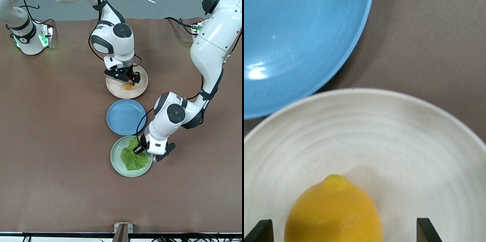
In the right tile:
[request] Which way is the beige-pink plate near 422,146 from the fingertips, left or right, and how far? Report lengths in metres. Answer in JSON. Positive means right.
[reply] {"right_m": 0.054}
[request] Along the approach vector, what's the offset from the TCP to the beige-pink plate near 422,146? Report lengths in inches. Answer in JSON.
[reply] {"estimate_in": 0.5}
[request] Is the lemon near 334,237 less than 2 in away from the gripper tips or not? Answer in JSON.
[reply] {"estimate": true}
